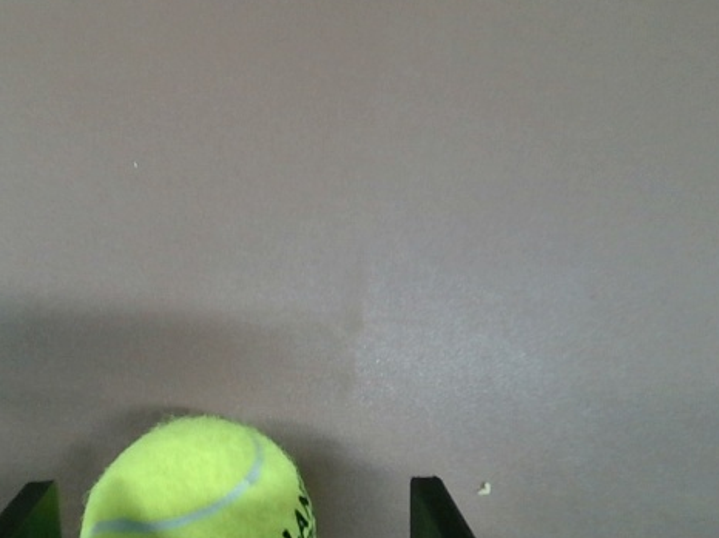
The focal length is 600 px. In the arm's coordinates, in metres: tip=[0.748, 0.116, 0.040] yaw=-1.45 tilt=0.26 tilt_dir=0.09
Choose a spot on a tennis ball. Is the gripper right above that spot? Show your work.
Tennis ball: at (198, 537)
Going straight down, the gripper lands at: (235, 493)
Error right in the picture ~ -0.009 m
Error up in the picture ~ -0.007 m
Picture right, in the arm's axes = (cos(yaw), sin(yaw)) = (cos(-1.45), sin(-1.45)) = (0.121, -0.993)
Picture up, in the arm's axes = (-sin(yaw), cos(yaw)) = (0.993, 0.121)
Move = error right * picture right + error up * picture up = -0.009 * (0.121, -0.993) + (-0.007) * (0.993, 0.121) = (-0.008, 0.008) m
Target = tip + move = (0.748, 0.116) + (-0.008, 0.008) = (0.740, 0.124) m
Distance to move = sqrt((-0.008)**2 + 0.008**2) = 0.011 m
Lined up (within 0.02 m)? 0.011 < 0.02, so yes
